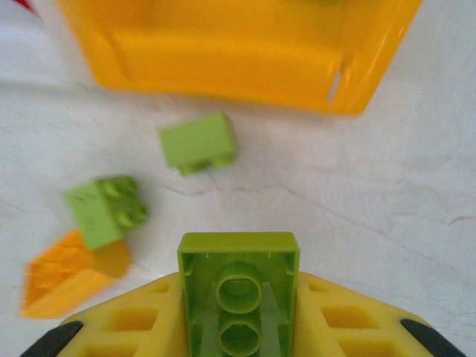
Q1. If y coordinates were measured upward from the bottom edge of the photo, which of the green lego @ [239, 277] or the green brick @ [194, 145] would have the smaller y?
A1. the green lego

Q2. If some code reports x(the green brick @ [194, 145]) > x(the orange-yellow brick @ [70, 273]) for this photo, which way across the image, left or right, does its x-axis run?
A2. right

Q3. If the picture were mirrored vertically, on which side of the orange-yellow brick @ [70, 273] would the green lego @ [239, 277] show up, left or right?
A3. right

